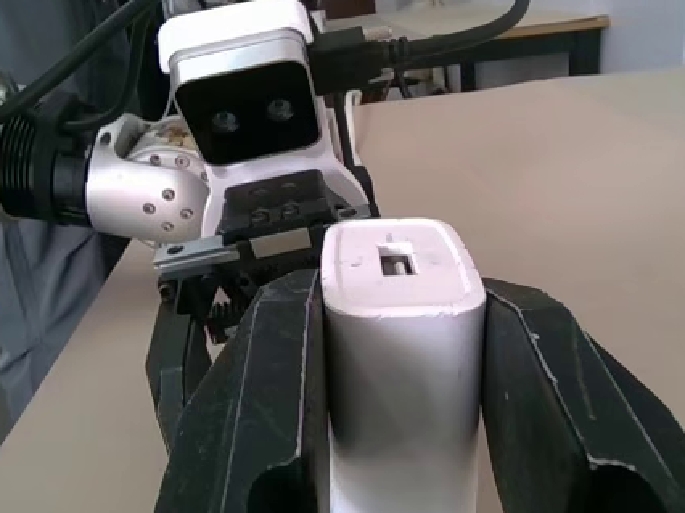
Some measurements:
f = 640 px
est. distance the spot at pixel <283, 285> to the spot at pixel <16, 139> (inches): 10.1
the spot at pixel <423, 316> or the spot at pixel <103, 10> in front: spot at pixel <423, 316>
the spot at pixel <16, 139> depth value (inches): 11.5
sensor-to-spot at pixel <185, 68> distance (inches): 7.1
